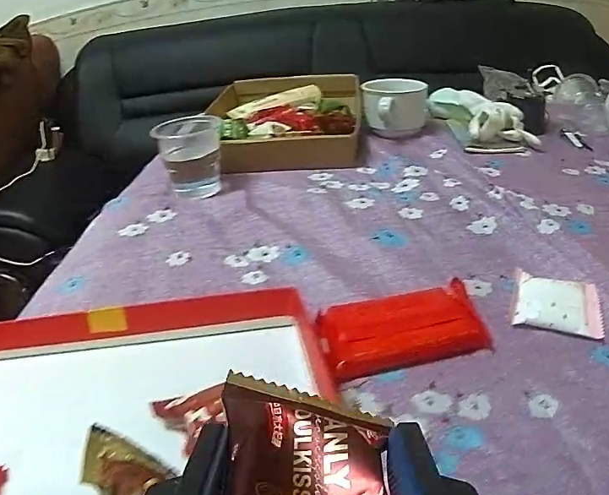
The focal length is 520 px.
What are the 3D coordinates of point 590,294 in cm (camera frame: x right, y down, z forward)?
(20.4, 2.9, 33.1)

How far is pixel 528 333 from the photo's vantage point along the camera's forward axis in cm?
31.6

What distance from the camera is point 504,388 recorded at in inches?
10.87

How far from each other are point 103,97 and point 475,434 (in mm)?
1625

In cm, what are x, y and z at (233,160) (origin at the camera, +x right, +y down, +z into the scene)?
(-8.0, -10.0, 58.2)

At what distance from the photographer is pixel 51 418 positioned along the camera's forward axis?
26.3 centimetres

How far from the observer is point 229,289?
0.385m

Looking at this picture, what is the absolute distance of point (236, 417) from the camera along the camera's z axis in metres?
0.113

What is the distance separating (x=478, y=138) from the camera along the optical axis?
603 mm

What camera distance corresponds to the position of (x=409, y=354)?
0.971 feet

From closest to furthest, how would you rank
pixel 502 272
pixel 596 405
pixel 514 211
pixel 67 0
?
pixel 596 405
pixel 502 272
pixel 514 211
pixel 67 0

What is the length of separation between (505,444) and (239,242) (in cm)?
27.9

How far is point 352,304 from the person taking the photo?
1.090 ft

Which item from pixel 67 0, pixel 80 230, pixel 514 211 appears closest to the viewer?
pixel 514 211

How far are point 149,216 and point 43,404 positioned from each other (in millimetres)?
250

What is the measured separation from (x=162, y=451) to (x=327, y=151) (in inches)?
15.80

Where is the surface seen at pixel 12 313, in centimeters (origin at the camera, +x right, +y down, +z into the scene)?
(-82.8, 16.9, 130.3)

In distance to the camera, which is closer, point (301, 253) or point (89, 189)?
point (301, 253)

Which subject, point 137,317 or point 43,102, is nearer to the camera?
point 137,317

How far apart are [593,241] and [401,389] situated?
9.72 inches

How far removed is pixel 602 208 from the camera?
46.0cm

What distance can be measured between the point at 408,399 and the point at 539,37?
63.98 inches

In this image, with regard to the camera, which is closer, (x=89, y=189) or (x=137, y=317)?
(x=137, y=317)
